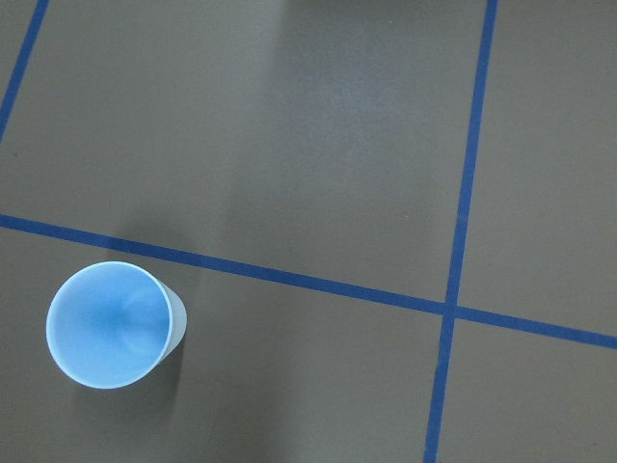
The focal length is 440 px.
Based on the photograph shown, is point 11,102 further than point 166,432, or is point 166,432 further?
point 11,102

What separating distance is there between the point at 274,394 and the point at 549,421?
218 millimetres

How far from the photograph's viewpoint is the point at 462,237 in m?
0.372

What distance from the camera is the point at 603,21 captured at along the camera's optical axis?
16.05 inches

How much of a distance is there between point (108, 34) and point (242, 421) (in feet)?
1.137

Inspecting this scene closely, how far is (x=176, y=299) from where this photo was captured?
33.2 cm

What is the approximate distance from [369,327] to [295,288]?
0.067m

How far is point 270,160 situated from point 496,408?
27.0 centimetres

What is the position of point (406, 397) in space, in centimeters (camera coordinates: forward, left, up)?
(35.0, -7.7, -13.2)

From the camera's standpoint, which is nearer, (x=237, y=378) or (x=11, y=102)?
(x=237, y=378)

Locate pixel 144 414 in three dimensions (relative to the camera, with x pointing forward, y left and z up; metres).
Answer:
(0.342, 0.127, -0.142)

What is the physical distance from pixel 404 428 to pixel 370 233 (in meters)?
0.155

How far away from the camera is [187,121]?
14.96 inches

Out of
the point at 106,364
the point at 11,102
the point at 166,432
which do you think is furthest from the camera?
the point at 11,102

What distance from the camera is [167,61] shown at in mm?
388

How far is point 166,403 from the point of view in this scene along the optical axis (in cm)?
34.4

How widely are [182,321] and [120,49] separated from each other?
0.799ft

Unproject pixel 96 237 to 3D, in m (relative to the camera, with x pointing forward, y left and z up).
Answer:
(0.362, 0.173, -0.006)

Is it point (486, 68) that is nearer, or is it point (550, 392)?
point (550, 392)

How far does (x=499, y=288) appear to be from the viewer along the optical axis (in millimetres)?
366

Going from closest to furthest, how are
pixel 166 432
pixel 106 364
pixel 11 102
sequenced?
pixel 106 364
pixel 166 432
pixel 11 102

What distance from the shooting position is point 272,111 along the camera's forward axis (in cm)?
38.4

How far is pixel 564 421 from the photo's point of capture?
35.1 cm
